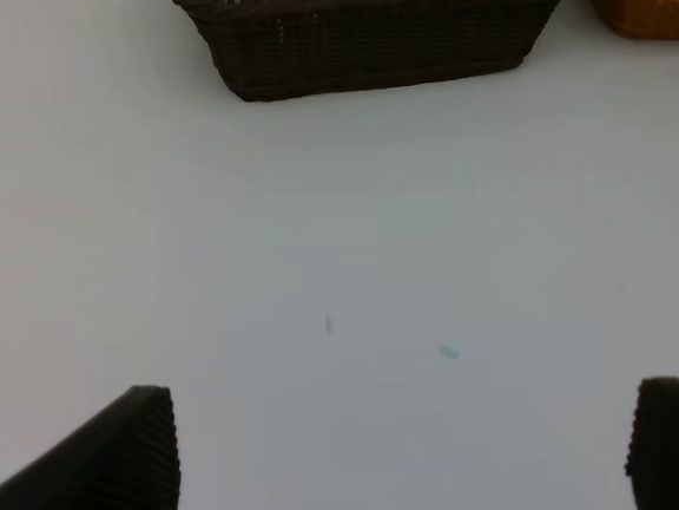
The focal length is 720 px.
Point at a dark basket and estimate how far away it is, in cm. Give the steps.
Position in the image: (377, 32)
Edge pixels: (193, 22), (547, 22)
Size in the image = 547 - 193 = 354 px
Physical size ≈ 20.0 cm
Depth = focal length × physical size / size in the image = 720 × 20.0 / 354 = 40.7 cm
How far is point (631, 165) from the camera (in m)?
0.42
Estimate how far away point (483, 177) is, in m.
0.40
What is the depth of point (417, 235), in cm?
37.3
